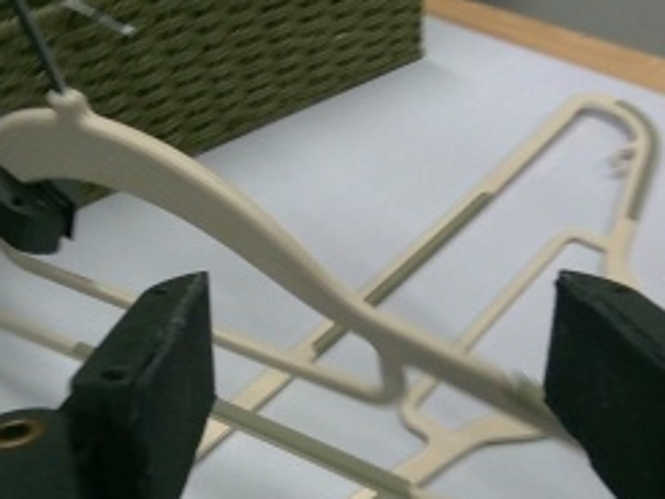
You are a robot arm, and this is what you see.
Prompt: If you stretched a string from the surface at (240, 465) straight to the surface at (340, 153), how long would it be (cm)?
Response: 23.3

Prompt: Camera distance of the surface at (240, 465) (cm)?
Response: 23.7

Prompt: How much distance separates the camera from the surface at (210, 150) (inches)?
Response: 16.7

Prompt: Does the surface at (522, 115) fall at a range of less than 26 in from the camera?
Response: Yes.

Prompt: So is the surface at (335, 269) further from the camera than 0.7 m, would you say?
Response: No.

